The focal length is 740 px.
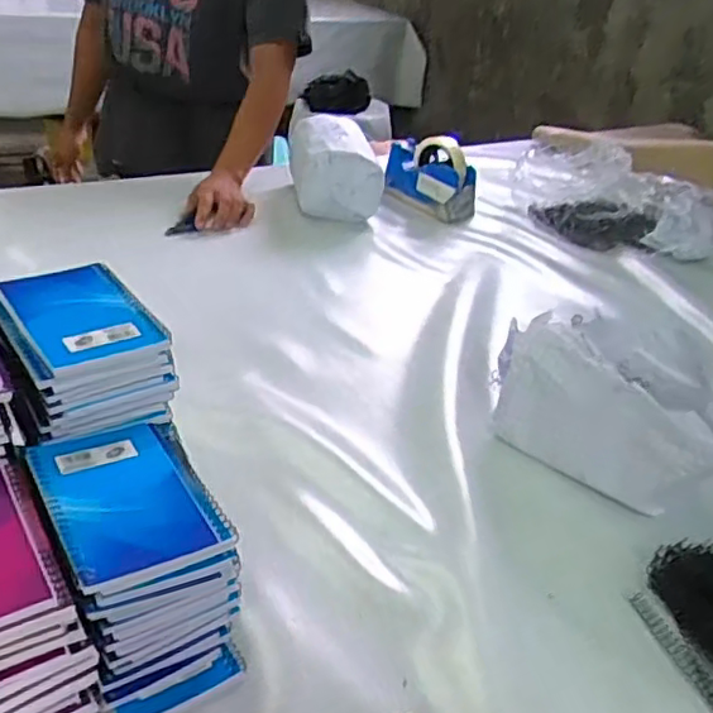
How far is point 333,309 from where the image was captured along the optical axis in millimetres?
959

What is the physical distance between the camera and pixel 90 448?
19.97 inches

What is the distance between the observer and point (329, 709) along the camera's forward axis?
0.490 metres

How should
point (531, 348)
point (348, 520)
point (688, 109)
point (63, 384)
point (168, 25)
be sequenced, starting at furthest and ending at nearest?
point (688, 109), point (168, 25), point (531, 348), point (348, 520), point (63, 384)

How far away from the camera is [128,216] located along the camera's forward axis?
1.094 meters

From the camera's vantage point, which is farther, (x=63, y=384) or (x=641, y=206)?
(x=641, y=206)

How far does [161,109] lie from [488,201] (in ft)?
2.129

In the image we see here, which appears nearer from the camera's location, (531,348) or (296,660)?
(296,660)

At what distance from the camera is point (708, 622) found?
0.572m

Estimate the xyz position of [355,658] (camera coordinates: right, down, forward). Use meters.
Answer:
(0.000, 0.216, 0.528)

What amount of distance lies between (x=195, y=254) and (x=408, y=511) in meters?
0.579

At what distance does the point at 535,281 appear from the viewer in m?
1.050

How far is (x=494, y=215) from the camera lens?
1.354m

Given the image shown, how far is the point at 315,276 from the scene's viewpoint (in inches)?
40.20

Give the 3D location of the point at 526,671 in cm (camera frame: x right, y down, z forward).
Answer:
(11.8, 21.9, 51.1)

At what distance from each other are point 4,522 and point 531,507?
0.429 m

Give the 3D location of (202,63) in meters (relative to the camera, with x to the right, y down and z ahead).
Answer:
(-0.282, -0.538, 1.354)

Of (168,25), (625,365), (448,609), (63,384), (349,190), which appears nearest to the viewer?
(63,384)

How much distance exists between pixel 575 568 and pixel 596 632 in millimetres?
62

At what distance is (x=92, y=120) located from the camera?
1560 millimetres

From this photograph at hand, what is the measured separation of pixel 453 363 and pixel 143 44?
90.5 cm

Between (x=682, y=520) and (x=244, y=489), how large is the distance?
1.280 ft

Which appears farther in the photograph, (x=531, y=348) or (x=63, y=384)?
(x=531, y=348)
